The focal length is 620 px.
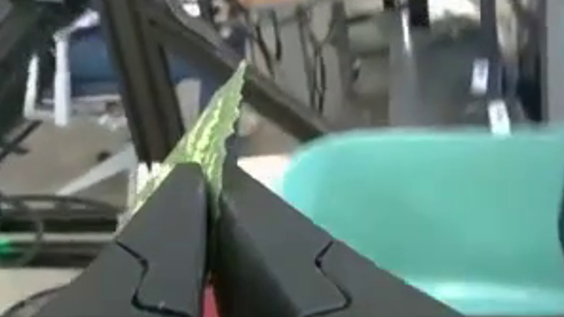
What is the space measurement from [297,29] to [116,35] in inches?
43.74

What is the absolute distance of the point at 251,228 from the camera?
0.082 meters

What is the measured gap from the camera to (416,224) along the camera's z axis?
46.5cm

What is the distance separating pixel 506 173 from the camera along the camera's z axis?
0.437 metres

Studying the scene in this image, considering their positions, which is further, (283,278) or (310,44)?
(310,44)

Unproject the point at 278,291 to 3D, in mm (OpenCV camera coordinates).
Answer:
(-1, 14, 71)

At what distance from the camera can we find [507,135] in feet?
1.397

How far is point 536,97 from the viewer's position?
1797 mm

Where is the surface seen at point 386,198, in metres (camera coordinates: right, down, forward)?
(0.070, 0.027, 0.460)

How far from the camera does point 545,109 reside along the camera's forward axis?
1.715m

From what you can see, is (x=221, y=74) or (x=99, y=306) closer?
(x=99, y=306)

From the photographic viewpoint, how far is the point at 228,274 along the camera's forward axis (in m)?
0.091

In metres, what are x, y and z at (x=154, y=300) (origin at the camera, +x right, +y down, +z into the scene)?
(-0.013, 0.014, 0.062)

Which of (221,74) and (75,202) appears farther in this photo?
(75,202)

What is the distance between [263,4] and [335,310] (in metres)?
1.457

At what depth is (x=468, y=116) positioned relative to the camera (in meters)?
1.957

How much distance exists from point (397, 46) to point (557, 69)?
840 mm

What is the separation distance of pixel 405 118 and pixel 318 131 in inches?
63.46

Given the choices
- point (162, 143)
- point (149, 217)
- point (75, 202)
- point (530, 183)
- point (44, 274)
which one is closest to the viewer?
point (149, 217)

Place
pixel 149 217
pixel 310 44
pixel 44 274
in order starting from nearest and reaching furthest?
pixel 149 217 → pixel 44 274 → pixel 310 44

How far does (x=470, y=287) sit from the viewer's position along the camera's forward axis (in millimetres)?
473

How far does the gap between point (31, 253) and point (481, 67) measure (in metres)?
1.862

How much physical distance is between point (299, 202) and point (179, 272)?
0.365 m
